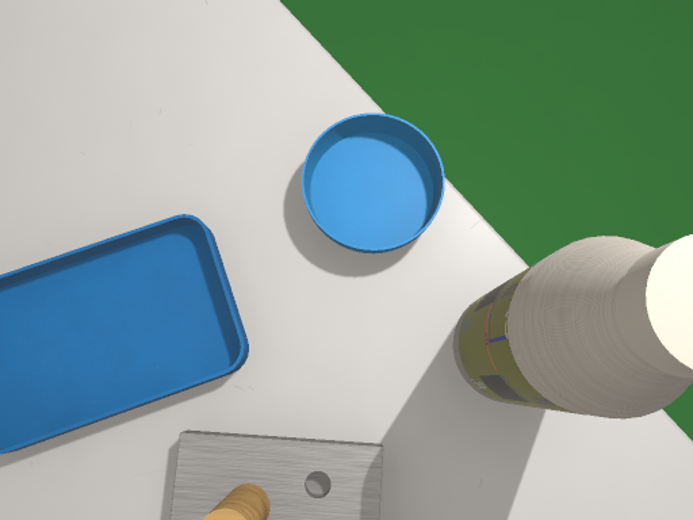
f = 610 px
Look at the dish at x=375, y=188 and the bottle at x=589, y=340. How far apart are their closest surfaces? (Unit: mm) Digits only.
39
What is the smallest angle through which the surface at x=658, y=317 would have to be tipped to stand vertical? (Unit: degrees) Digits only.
89
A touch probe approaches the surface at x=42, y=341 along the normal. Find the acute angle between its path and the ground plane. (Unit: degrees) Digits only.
90
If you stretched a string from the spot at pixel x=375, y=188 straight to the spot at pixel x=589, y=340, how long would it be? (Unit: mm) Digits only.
162
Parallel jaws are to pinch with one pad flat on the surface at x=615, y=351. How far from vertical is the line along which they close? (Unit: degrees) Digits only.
69
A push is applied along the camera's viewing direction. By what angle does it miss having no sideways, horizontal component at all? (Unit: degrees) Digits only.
11
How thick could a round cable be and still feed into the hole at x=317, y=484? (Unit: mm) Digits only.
11
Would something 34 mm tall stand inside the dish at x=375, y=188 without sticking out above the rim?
No
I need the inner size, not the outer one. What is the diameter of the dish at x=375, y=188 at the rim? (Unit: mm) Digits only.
64
